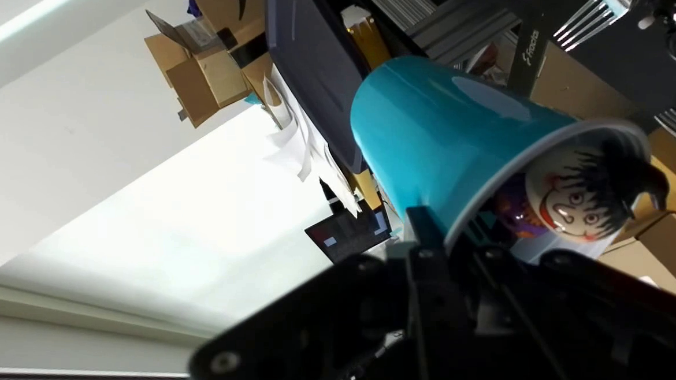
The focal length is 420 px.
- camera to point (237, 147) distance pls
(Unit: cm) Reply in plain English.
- Point (237, 147) sits 196.6 cm from the camera.
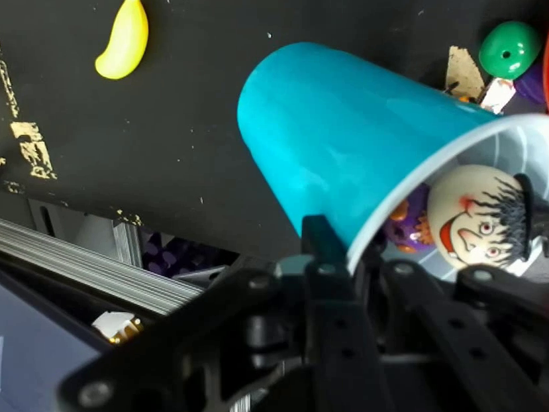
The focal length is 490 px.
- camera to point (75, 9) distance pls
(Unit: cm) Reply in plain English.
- Point (75, 9) sits 44.8 cm from the camera.
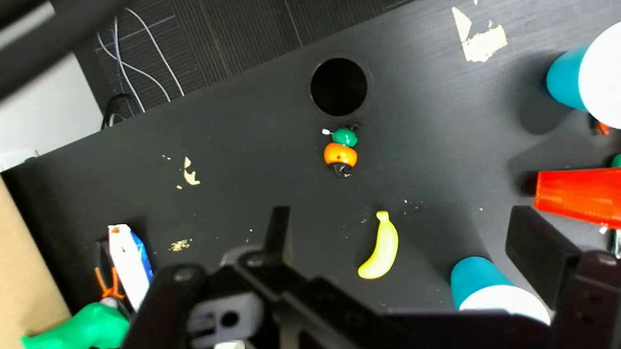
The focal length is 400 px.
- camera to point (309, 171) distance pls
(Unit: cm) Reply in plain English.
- Point (309, 171) sits 54.1 cm from the camera.
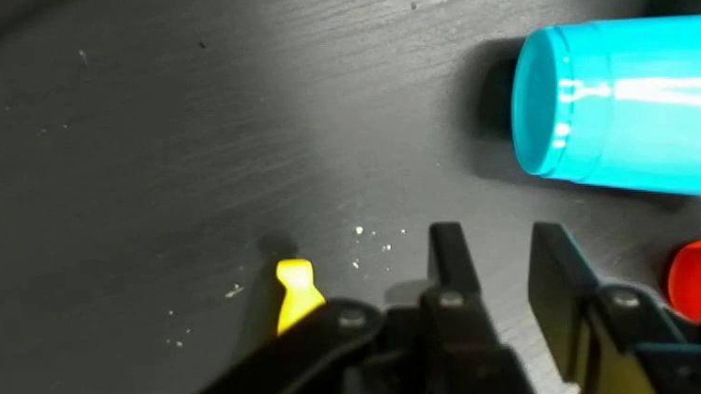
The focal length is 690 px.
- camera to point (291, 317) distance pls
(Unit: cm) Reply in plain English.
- Point (291, 317) sits 30.9 cm from the camera.
